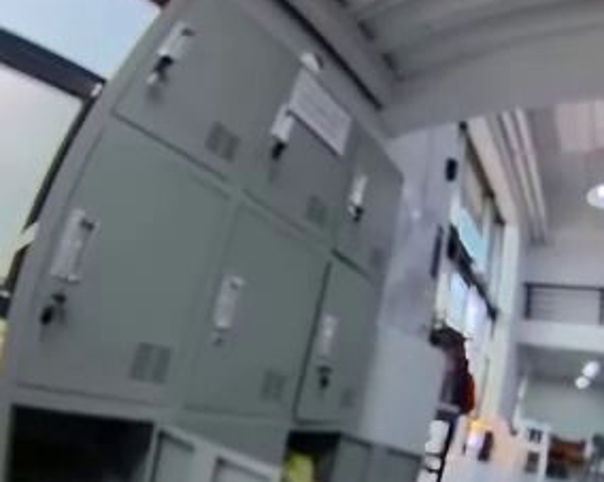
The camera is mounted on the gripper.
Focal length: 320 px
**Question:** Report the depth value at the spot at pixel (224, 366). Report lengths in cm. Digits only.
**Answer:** 58.5

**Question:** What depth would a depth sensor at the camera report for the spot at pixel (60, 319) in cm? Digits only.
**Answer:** 40.2

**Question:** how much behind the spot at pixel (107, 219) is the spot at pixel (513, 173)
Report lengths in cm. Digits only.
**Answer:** 444.1

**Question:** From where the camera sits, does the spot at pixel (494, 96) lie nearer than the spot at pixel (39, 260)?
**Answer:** No.

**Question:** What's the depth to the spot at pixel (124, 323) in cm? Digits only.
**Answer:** 46.9

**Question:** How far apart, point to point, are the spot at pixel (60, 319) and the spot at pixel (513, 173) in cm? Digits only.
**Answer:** 606.9

